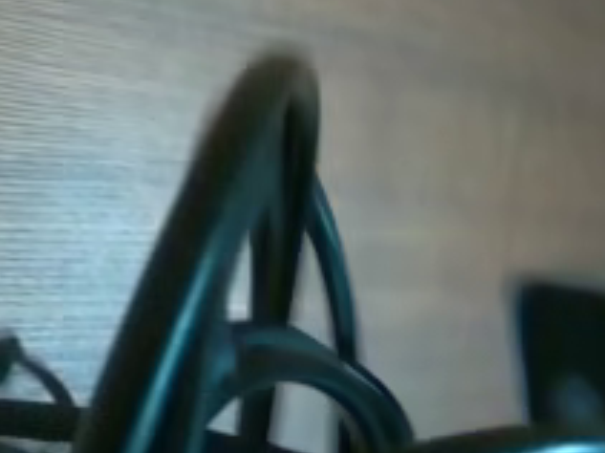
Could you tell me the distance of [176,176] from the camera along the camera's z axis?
316mm

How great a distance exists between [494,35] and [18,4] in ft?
0.826

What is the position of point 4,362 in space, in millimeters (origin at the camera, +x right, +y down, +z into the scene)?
(-89, 41, 268)

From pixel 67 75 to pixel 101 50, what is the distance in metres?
0.016

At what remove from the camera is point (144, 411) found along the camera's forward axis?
2.98 inches

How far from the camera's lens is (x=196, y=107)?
0.321 meters

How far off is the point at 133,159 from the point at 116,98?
0.021 metres

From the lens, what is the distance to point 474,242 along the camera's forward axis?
45.3 centimetres

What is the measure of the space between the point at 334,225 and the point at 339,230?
0.039ft

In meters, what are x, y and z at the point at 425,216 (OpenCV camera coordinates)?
(0.049, -0.004, 0.423)

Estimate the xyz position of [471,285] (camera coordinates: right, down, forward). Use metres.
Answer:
(0.072, 0.027, 0.453)

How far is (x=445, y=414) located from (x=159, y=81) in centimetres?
22.0

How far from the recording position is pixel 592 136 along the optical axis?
1.727ft

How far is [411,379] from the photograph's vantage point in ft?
1.390

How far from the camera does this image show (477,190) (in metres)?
0.452

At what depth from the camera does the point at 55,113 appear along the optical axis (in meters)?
0.277

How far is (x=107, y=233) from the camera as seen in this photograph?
0.295 m
